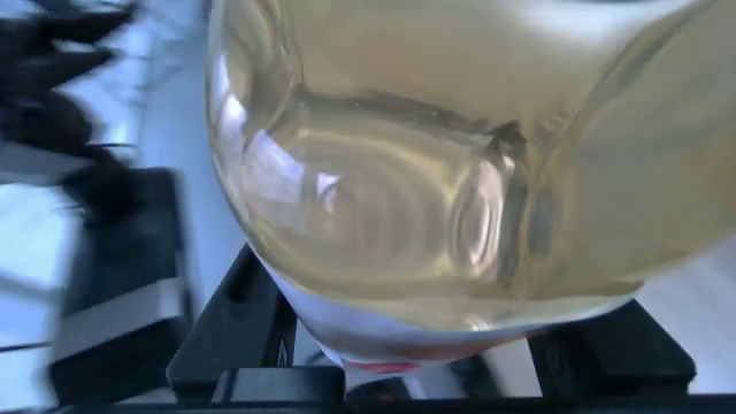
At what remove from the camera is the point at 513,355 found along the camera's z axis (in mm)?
319

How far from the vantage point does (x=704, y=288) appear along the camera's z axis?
29.1cm

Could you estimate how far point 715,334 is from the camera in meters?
0.27

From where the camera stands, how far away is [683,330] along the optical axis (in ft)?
0.92

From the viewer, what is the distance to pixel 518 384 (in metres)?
0.30

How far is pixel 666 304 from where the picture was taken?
0.967 ft
